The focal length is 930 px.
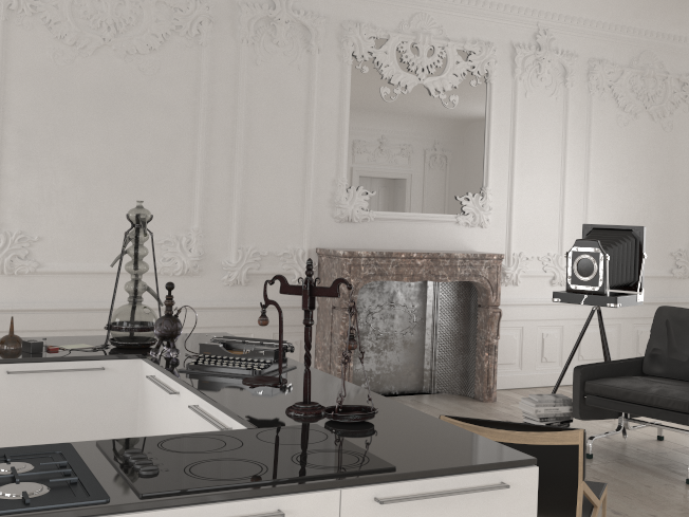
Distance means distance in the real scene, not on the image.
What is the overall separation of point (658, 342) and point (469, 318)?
6.40 ft

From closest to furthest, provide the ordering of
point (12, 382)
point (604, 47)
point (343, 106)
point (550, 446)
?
point (550, 446) < point (12, 382) < point (343, 106) < point (604, 47)

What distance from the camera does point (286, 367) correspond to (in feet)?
12.5

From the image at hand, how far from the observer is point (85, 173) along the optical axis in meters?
6.81

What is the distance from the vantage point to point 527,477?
2472 mm

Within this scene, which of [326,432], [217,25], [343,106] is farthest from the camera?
[343,106]

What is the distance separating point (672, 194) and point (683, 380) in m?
3.47

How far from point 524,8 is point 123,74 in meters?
3.66

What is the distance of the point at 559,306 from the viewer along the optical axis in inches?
340

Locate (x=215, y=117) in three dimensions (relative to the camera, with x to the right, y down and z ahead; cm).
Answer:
(-98, -107, 717)

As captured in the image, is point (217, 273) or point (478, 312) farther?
point (478, 312)

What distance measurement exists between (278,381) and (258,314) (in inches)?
170

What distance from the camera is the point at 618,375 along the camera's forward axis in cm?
632

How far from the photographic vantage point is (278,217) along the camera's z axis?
24.4ft

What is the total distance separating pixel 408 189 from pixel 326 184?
77 centimetres

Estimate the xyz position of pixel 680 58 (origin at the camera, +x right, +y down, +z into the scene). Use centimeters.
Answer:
(340, -202, 914)

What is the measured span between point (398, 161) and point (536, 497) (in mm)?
5569

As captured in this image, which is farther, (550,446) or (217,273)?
(217,273)

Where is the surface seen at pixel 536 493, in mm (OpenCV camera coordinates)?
(509, 621, 2487)

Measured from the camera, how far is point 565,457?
3.43m

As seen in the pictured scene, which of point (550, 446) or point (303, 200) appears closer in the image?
point (550, 446)

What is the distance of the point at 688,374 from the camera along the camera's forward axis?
6.18 m

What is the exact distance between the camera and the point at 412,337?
8138 mm
